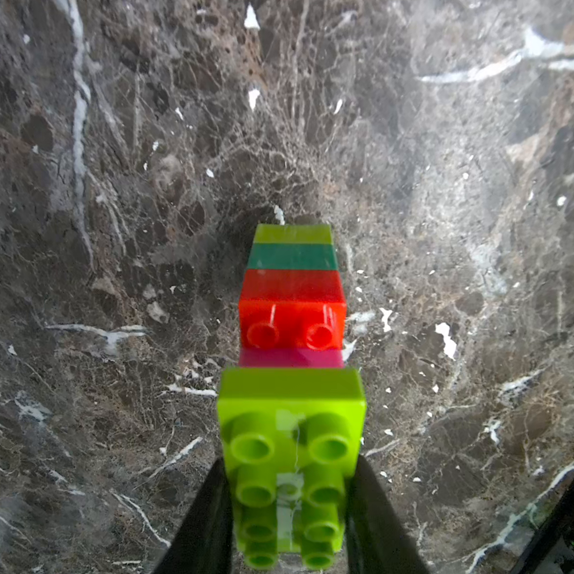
I want to know how far the lime green brick seen at (291, 414) is from the red toy brick seen at (291, 304).
Answer:
32 millimetres
Check whether the red toy brick seen at (291, 304) measures more than 76 millimetres from side to side. Answer yes or no.
Answer:
no
I'd like to know the width of the lime green brick seen at (291, 414).
Answer:
30 millimetres
Which of the two, the red toy brick seen at (291, 304) or the lime green brick seen at (291, 414), is further from the camera?
Answer:
the red toy brick
